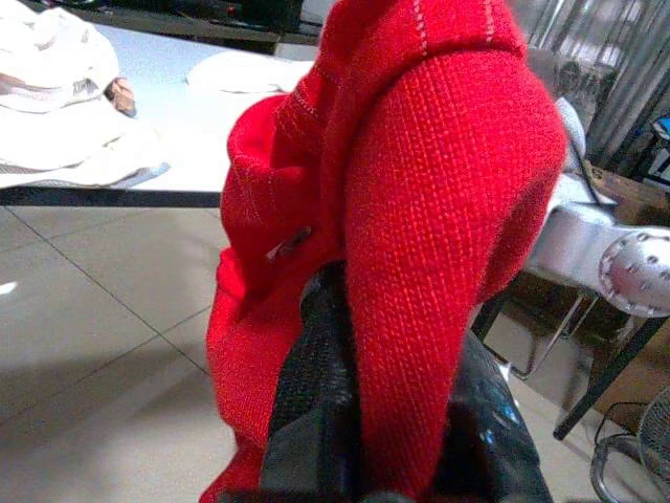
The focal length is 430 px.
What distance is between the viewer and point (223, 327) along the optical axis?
0.137 m

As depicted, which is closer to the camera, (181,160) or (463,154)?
(463,154)

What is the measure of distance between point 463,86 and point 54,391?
3.584 ft

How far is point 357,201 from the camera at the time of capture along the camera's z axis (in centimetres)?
6.2

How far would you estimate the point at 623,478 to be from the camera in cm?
118.6

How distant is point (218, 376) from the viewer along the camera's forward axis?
4.70 inches

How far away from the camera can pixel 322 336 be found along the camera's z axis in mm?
65

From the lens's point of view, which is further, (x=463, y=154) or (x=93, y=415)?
(x=93, y=415)

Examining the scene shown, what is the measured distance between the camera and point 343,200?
0.072 m

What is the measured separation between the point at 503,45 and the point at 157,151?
38.6cm

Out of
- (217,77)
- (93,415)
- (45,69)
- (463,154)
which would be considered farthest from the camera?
(93,415)

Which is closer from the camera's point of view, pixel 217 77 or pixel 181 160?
pixel 181 160

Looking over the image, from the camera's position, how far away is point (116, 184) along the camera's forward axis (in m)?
0.344

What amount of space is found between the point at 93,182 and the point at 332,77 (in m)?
0.313

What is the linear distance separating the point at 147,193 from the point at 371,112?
1.105 ft

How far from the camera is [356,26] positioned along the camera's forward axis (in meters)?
0.076

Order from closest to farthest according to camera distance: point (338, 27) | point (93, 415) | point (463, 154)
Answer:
point (463, 154), point (338, 27), point (93, 415)

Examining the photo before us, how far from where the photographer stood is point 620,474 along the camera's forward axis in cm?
119.2

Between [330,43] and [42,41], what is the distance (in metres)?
0.535

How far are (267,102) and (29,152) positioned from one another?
0.315 m

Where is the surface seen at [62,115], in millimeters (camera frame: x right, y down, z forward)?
(-258, -128, 390)

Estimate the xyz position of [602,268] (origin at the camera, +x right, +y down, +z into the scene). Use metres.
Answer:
(0.175, 0.010, 0.282)

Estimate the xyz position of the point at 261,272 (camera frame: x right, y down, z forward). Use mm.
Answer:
(-25, 6, 136)
